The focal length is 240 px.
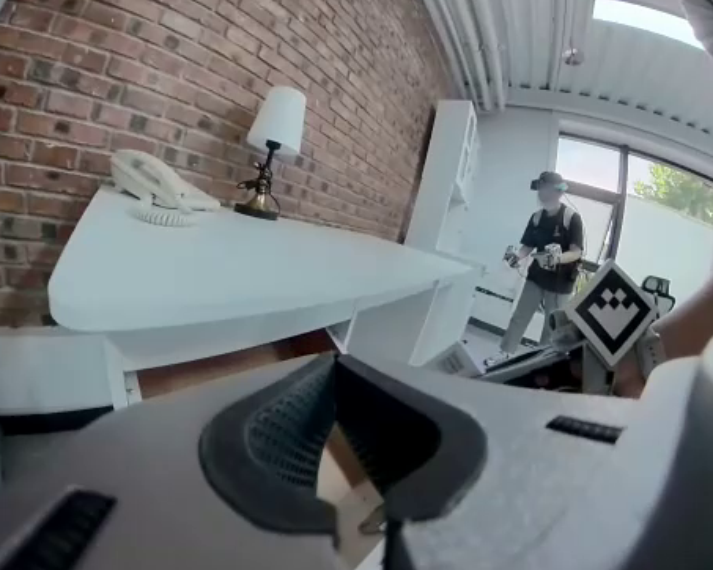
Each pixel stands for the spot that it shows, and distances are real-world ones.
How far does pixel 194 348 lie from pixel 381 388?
0.170 metres

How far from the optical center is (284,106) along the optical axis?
1.631 ft

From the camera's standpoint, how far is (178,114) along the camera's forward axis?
1.335 ft

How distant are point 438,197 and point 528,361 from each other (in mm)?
1597

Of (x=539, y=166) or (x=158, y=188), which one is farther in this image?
(x=539, y=166)

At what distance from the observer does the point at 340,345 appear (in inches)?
15.33

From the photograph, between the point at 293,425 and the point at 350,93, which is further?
the point at 350,93

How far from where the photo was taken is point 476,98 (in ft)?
6.592

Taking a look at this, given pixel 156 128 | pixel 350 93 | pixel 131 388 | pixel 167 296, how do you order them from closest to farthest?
pixel 167 296 < pixel 131 388 < pixel 156 128 < pixel 350 93

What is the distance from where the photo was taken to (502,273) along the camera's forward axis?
2.470m

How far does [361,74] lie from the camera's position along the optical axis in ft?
2.745

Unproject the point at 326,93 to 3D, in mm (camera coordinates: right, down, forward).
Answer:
(-105, -752, 744)

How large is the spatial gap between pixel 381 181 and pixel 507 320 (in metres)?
2.217

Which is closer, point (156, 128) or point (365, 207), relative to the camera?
point (156, 128)

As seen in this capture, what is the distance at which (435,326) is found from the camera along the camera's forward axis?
113.0 centimetres

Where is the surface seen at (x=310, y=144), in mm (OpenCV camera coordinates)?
(-171, -542, 799)

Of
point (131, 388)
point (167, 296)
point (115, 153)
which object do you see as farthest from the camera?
point (115, 153)

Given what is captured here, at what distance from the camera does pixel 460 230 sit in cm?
220.7

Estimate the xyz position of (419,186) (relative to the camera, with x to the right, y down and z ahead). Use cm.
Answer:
(52.7, -78.6, 180.2)

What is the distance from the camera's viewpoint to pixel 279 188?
775 millimetres

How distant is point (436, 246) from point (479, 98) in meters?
1.975

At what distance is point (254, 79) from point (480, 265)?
158.5cm

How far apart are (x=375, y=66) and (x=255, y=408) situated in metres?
1.386
